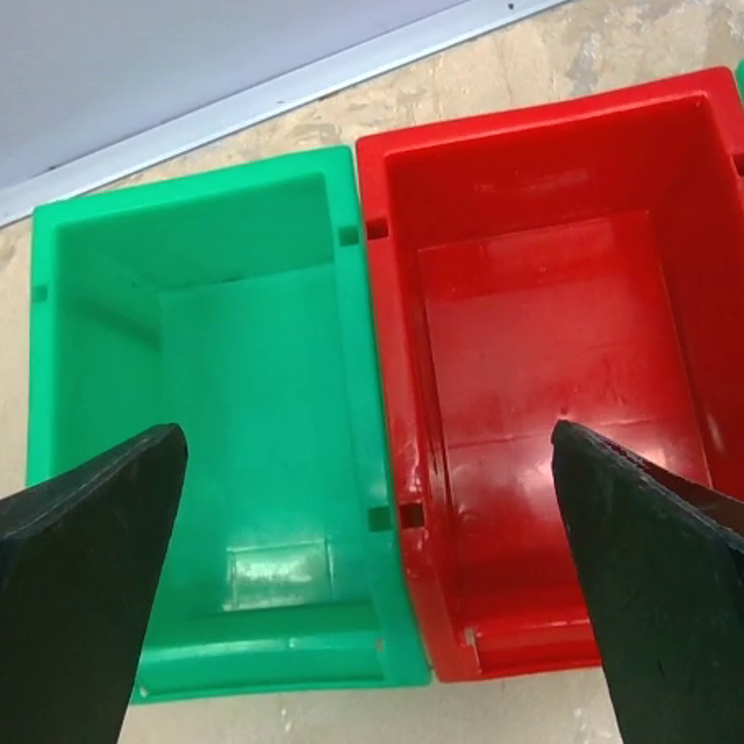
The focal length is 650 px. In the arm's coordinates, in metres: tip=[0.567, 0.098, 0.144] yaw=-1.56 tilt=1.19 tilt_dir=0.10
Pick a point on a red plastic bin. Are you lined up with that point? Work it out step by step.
Red plastic bin: pixel (580, 264)
Spot straight below the gripper: (395, 463)
Gap right in the image ≈ 0.066 m
Gap up in the image ≈ 0.092 m
Image right, in the arm's axes = (cos(yaw), sin(yaw)) = (cos(-1.56), sin(-1.56)) = (0.011, -1.000)
Image up, in the arm's axes = (-sin(yaw), cos(yaw)) = (1.000, 0.011)
Move = gap right · image right + gap up · image up = 0.066 · (0.011, -1.000) + 0.092 · (1.000, 0.011) = (0.093, -0.065) m
Target = tip + move = (0.567, 0.098) + (0.093, -0.065) = (0.660, 0.033) m
Distance to move = √(0.093² + (-0.065)²) = 0.113 m
Lined up (within 0.02 m)? 0.113 ≥ 0.02, so no
